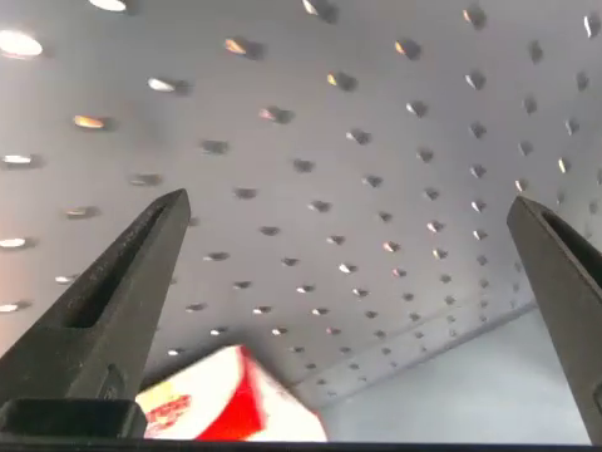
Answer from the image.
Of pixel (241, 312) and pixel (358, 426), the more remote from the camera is pixel (358, 426).
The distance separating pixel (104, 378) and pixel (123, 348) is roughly 1.0 cm.
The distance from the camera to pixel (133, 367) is 9.4 cm.
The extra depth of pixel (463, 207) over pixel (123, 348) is 11.5 cm.
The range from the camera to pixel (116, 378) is 8.5 cm.
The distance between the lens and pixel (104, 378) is 8.0 cm.
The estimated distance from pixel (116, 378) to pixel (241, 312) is 12.4 cm.
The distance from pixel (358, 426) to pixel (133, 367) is 24.2 cm.
